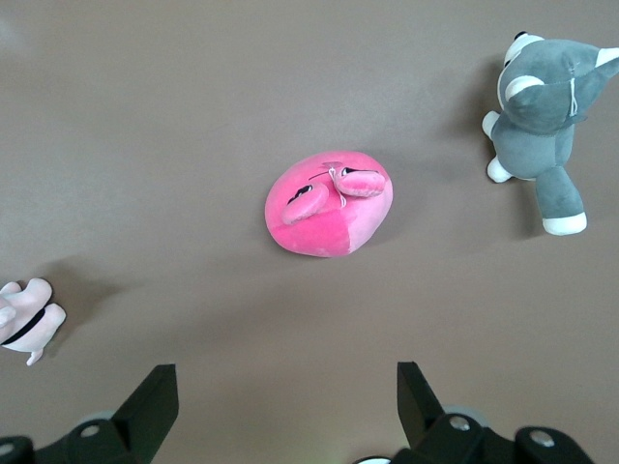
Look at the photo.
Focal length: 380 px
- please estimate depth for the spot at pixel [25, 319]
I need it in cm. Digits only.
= 58.8
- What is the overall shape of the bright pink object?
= Rounded, roughly egg-shaped
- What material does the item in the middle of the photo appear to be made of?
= It appears to be made of soft, plush fabric.
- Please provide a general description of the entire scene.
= Three soft toys lie spread out on a plain greyish-brown surface: a pale pink one at the left edge, a bright pink rounded one near the centre, and a grey-and-white one at the upper right. Two black gripper fingers extend into view along the bottom edge. None of the toys is being held.
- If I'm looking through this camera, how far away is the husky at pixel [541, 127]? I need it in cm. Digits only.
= 47.9
